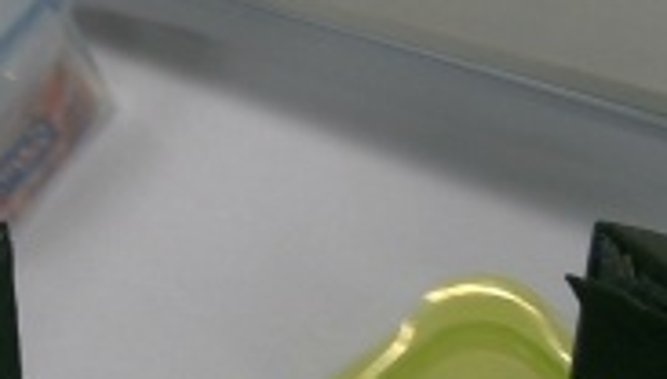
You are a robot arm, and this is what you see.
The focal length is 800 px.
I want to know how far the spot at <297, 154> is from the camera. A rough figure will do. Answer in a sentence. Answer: From where the picture was taken, the spot at <297, 154> is about 30 centimeters away.
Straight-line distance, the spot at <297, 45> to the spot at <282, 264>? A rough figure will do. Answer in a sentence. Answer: The distance of the spot at <297, 45> from the spot at <282, 264> is about 11 centimeters.
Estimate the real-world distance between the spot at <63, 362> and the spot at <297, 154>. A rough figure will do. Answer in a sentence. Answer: Between the spot at <63, 362> and the spot at <297, 154>, the distance is 11 centimeters.
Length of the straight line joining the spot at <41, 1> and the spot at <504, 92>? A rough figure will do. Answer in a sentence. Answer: The estimated distance from the spot at <504, 92> to the spot at <41, 1> is 17 centimeters.
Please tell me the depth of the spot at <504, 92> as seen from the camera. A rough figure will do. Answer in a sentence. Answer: From the lens, the spot at <504, 92> is about 30 centimeters away.
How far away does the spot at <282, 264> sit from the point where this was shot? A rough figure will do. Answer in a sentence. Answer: The camera's distance to the spot at <282, 264> comes out to 27 centimeters.
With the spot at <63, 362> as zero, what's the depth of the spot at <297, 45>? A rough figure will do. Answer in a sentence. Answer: The spot at <297, 45> sits deeper in the scene than the spot at <63, 362>, by 8 centimeters.
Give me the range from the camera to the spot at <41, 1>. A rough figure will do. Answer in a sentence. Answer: The spot at <41, 1> appears at a camera distance of 28 centimeters.
